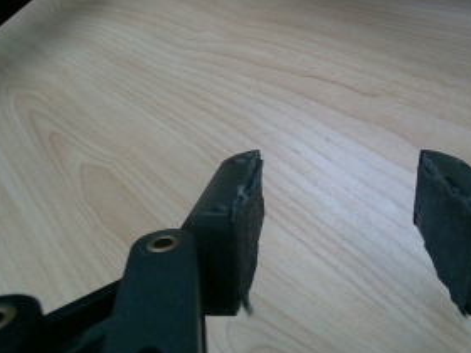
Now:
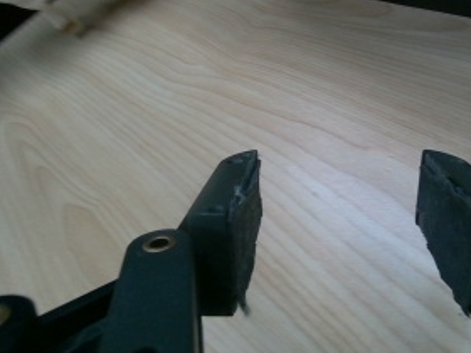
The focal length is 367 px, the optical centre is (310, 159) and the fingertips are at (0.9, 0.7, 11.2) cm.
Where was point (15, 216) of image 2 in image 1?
[32, 178]
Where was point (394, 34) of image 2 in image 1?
out of view
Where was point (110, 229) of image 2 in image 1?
[128, 184]
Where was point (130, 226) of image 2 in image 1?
[148, 179]
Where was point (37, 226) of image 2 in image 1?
[55, 185]
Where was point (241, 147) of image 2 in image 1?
[252, 103]
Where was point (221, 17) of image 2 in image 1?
out of view
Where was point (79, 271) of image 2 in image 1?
[100, 222]
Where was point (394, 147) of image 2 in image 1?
[402, 93]
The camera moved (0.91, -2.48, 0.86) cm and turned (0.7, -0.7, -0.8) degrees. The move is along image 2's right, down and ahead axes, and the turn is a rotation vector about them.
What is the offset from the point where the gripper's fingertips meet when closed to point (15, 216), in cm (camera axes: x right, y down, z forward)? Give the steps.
Same point in image 1: (32, 178)
Lens distortion: small
With the camera's turn undone = (32, 178) rotated by (-0.7, 0.7, 0.8) degrees = (39, 178)
Disparity in y = 178 - 216 = -38 px
Pixels from centre = 178 - 159 = 19 px
Depth = (focal length * move down - pixels from centre * move ahead) / disparity = (367 * (-2.48) - 19 * 0.86) / (-38) = (-910.16 - 16.34) / (-38) = -926.5 / (-38) = 24.4 cm
Right of the camera ~ -19.8 cm
Down from the camera ~ 3.8 cm
From the fingertips = (right, down, depth) - fingertips = (-19.8, 3.8, 24.4) - (0.9, 0.7, 11.2) = (-20.7, 3.1, 13.2) cm
Would closing now pinch that exact spot? no
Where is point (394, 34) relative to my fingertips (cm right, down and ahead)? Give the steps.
Same point in image 1: out of view, so can't triangulate
Depth ~ 22.0 cm
Right of the camera = (x - centre x) * depth / focal length = (394 - 310) * 22.0 / 367 = 5.0 cm
Down from the camera = (y - centre y) * depth / focal length = (34 - 159) * 22.0 / 367 = -7.5 cm
From the fingertips = (right, down, depth) - fingertips = (5.0, -7.5, 22.0) - (0.9, 0.7, 11.2) = (4.1, -8.2, 10.8) cm
Would closing now pinch that exact spot? no
